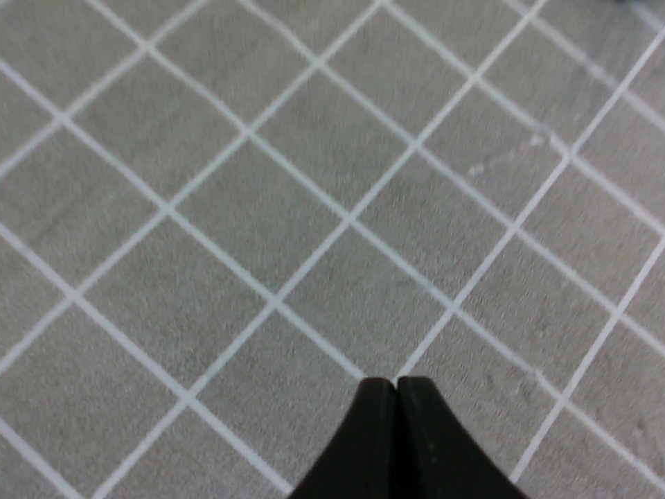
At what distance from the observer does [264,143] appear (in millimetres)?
229

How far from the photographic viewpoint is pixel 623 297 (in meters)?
0.225

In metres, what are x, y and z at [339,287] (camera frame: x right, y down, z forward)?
(0.002, 0.013, 0.215)

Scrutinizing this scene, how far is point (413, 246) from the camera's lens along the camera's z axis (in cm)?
22.2

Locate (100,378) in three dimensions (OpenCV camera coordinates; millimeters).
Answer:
(-71, 39, 198)

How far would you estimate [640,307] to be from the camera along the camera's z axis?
0.736 feet

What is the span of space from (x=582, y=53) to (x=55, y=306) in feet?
0.720

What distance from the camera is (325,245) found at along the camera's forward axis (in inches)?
8.63

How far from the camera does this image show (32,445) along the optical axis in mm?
190

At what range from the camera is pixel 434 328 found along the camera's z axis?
0.214 m

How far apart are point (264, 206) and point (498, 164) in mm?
90

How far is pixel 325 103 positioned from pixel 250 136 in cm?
3.1

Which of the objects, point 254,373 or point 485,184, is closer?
point 254,373

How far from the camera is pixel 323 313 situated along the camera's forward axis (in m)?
0.212

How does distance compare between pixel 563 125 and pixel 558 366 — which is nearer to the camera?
pixel 558 366

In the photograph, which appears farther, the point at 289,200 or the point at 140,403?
the point at 289,200

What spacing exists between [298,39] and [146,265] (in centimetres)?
10.2

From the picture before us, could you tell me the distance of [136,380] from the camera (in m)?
0.199

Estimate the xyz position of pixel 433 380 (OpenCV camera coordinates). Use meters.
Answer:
(0.034, 0.044, 0.208)

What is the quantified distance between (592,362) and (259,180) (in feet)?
0.439

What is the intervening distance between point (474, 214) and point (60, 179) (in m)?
0.143
